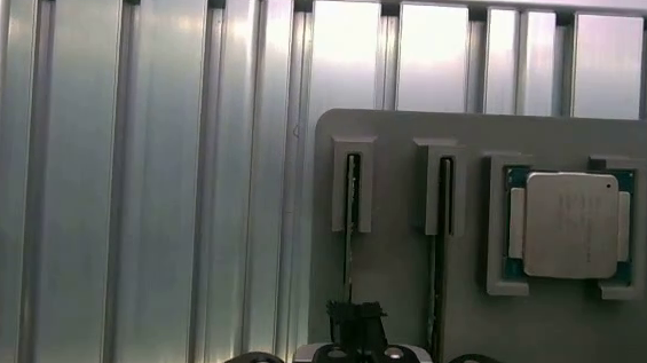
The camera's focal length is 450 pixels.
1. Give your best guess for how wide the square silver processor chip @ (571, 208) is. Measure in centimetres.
3.8 cm
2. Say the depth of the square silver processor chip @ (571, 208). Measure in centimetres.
18.1 cm
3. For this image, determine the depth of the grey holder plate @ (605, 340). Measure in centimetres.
19.4 cm
